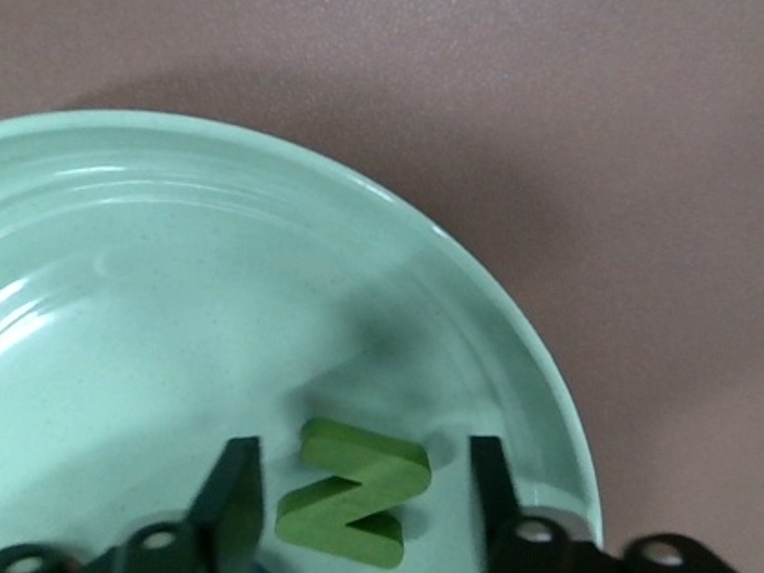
If the camera turned away from the green plate at (75, 299) by mistake, from which edge of the view would the green plate at (75, 299) leave, right or left?
left
Measuring x from the photo's centre, increasing to the right, is the green plate at (75, 299)'s horizontal error negative or positive?
negative
